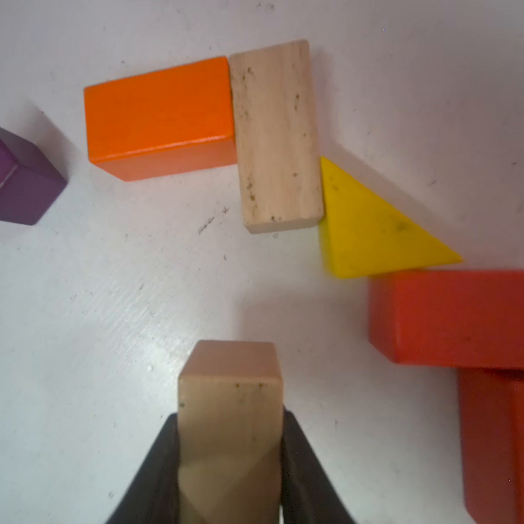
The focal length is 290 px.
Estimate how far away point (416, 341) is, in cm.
9.7
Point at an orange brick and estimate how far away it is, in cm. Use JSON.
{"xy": [158, 118], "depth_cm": 11.2}
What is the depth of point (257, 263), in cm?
13.5
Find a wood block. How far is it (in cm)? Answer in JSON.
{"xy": [275, 121], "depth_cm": 10.6}
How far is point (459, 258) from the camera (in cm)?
9.7
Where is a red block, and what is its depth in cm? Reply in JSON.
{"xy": [455, 319], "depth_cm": 9.6}
